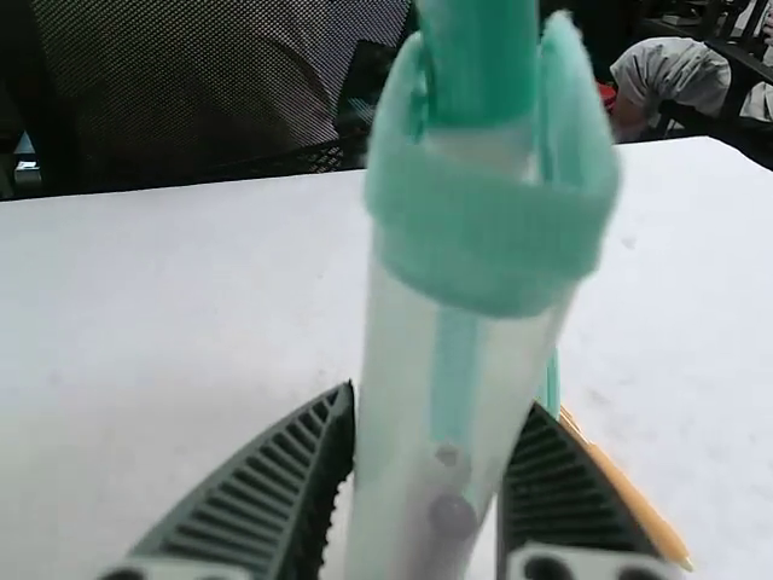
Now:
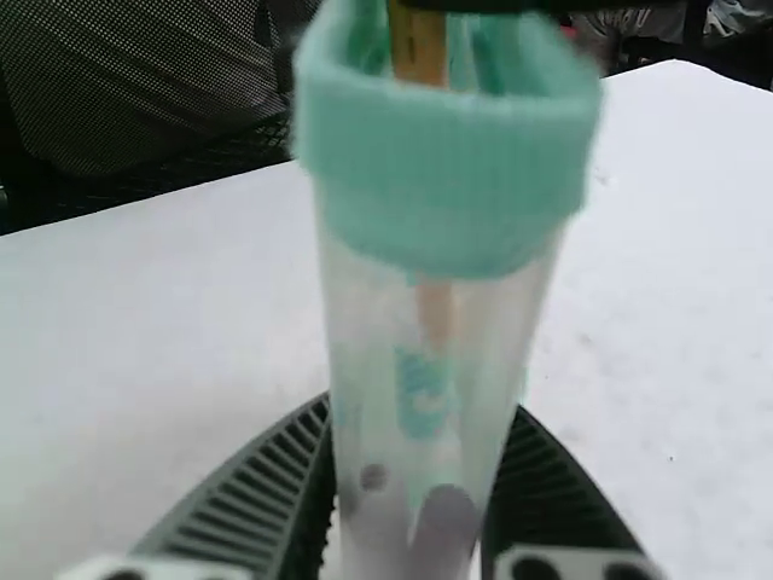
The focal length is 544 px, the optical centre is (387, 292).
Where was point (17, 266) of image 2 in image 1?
[52, 227]
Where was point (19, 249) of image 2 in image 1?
[57, 211]
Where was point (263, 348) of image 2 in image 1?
[281, 345]
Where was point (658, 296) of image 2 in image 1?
[664, 359]
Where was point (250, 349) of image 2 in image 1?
[268, 344]
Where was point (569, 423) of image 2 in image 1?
hidden
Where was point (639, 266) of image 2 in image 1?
[649, 327]
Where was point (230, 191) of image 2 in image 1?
[266, 190]
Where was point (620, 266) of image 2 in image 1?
[631, 324]
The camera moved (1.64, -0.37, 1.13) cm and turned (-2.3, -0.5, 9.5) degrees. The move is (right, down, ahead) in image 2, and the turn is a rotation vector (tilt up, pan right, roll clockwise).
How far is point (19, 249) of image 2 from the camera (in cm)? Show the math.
Match in image 1: (57, 211)
Lens distortion: small
With the camera's turn undone = (57, 211) rotated by (2.3, 0.5, -9.5) degrees = (51, 244)
Disparity in x = 51 - 19 = 32 px
Pixels from centre = 51 - 387 = -336 px
Depth = (focal length * move right - pixels from centre * move ahead) / disparity = (544 * 1.64 - (-336) * 1.13) / 32 = (892.16 - (-379.68)) / 32 = 1271.84 / 32 = 39.7 cm
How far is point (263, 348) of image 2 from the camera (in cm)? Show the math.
Match in image 1: (281, 345)
Lens distortion: small
With the camera's turn undone = (281, 345) rotated by (2.3, 0.5, -9.5) degrees = (295, 339)
Disparity in x = 295 - 263 = 32 px
Pixels from centre = 295 - 387 = -92 px
Depth = (focal length * move right - pixels from centre * move ahead) / disparity = (544 * 1.64 - (-92) * 1.13) / 32 = (892.16 - (-103.96)) / 32 = 996.12 / 32 = 31.1 cm
